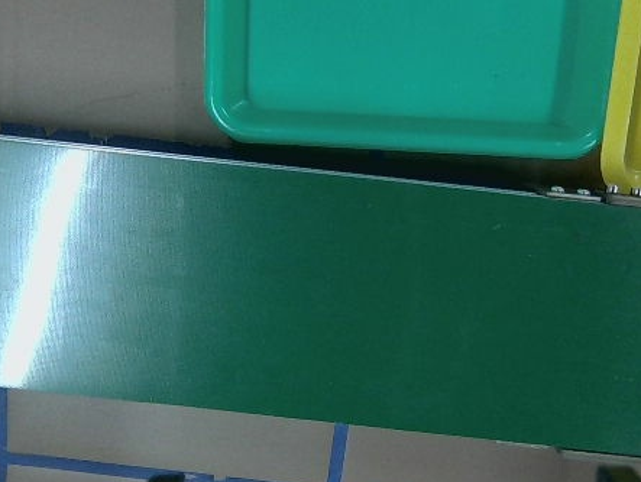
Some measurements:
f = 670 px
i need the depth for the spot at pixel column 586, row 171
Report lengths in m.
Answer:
The depth is 0.437 meters.
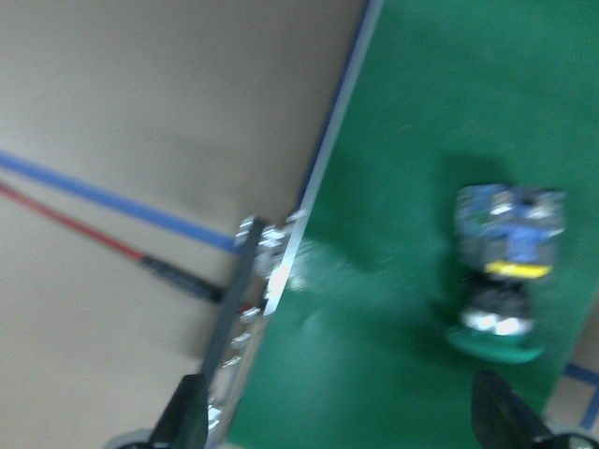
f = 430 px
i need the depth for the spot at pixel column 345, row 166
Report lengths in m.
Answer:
The depth is 0.264 meters.
